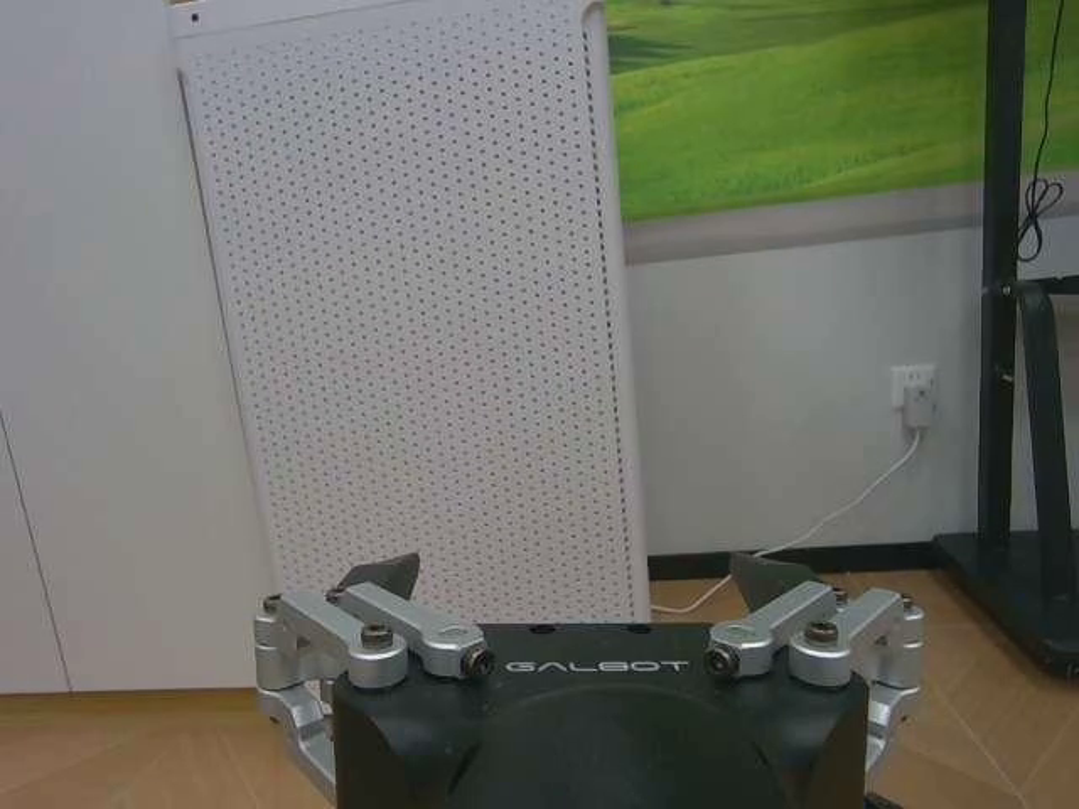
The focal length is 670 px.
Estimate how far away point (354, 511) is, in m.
0.911
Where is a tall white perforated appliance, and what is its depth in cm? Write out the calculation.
Pixel: (407, 159)
Endpoints: (226, 324), (623, 295)
Size in the image = √((623 - 226)² + (324 - 295)²) = 398 px
Physical size ≈ 52.8 cm
Distance from the camera = focal length · physical size / size in the image = 670 · 52.8 / 398 = 88.9 cm
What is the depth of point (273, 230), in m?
0.852
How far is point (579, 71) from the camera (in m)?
0.780
